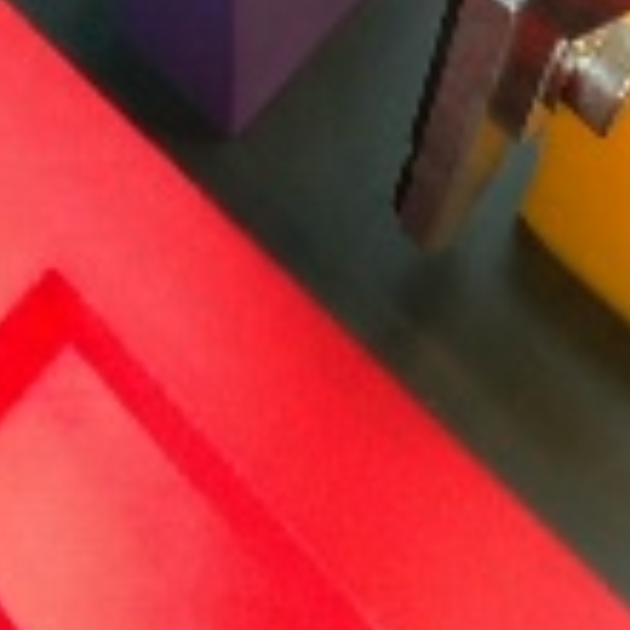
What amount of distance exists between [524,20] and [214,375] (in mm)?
49

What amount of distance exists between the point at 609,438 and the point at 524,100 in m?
0.046

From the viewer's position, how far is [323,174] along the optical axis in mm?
151

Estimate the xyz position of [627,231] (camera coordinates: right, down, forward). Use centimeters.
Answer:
(4.4, -0.9, 13.5)

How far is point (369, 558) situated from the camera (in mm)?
69

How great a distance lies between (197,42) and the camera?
144 millimetres

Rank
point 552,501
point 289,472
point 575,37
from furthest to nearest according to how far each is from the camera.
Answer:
point 552,501 > point 575,37 > point 289,472

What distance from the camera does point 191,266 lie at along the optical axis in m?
0.078

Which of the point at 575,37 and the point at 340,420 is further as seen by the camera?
the point at 575,37

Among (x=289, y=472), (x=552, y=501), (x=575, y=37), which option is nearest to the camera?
(x=289, y=472)

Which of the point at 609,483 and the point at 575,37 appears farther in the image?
the point at 609,483

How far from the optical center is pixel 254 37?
0.467ft

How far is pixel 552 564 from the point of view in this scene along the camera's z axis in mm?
71

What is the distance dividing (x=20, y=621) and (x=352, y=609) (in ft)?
0.092

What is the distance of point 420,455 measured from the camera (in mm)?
73

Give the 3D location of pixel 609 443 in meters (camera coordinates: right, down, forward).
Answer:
(0.041, 0.013, 0.136)

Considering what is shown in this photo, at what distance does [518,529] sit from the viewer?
0.071 metres

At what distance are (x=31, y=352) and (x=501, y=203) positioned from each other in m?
0.092

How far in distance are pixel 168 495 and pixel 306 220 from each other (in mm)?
72

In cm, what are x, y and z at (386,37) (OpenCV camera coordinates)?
(1.3, -3.8, 16.5)

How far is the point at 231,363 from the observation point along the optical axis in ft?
0.245

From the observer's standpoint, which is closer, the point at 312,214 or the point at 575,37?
the point at 575,37
